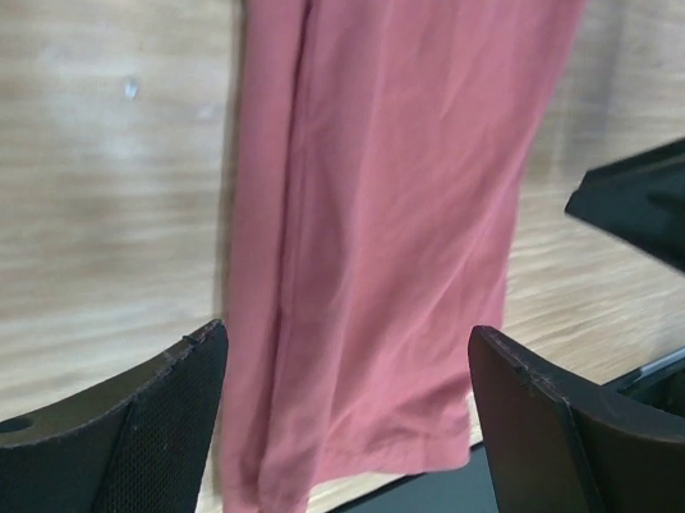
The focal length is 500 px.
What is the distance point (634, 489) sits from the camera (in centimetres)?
6.1

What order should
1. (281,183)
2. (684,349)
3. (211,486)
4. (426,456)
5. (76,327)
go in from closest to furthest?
(76,327) < (281,183) < (211,486) < (426,456) < (684,349)

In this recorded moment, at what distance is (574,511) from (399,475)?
23.2cm

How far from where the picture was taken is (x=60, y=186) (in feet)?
0.529

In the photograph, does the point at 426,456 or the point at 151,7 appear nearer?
the point at 151,7

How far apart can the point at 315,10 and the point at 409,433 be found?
0.214 metres

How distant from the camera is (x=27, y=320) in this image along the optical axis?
0.547 ft

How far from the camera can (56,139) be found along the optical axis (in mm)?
158

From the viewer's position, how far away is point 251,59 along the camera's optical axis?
0.181m

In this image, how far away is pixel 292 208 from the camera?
0.203 metres

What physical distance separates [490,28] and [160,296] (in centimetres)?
18.9

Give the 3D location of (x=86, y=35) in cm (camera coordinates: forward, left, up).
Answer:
(15.4, 7.7, 6.7)

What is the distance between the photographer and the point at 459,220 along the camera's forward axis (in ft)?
0.849

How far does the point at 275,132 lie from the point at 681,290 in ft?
1.365

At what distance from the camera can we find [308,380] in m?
0.222

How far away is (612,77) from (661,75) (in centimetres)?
5.6

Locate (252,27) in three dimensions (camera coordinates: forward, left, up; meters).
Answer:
(0.178, 0.031, 0.080)

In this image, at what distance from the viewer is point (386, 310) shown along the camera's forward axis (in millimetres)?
248

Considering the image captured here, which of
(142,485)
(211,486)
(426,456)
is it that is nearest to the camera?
(142,485)

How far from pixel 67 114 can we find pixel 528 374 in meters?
0.151

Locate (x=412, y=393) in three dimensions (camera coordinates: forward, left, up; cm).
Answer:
(27.6, -3.9, -7.6)

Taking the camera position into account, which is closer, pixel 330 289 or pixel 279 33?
pixel 279 33

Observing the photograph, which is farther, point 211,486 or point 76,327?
point 211,486
